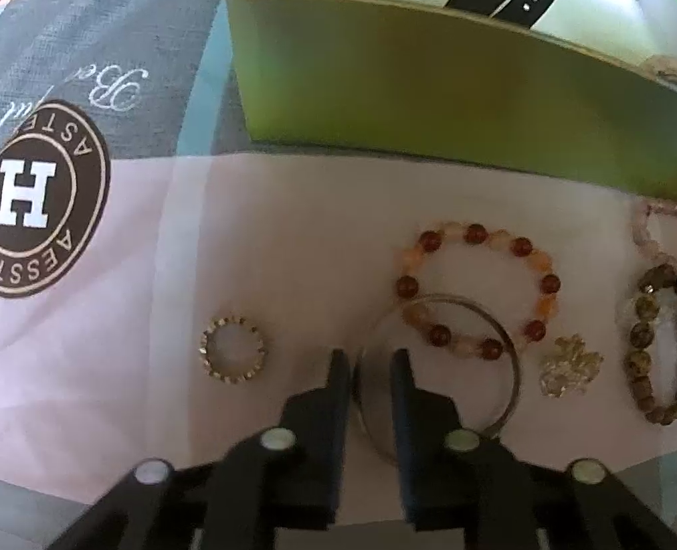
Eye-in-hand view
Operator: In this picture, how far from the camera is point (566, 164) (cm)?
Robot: Roughly 14.5 cm.
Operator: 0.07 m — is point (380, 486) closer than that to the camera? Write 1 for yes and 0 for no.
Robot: 0
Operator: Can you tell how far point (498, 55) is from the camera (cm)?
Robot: Roughly 9.4 cm.
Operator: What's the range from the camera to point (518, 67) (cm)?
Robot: Roughly 9.7 cm.
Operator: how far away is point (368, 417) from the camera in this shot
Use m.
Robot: Roughly 0.127 m.
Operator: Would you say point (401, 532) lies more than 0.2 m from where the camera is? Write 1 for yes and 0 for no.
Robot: 0
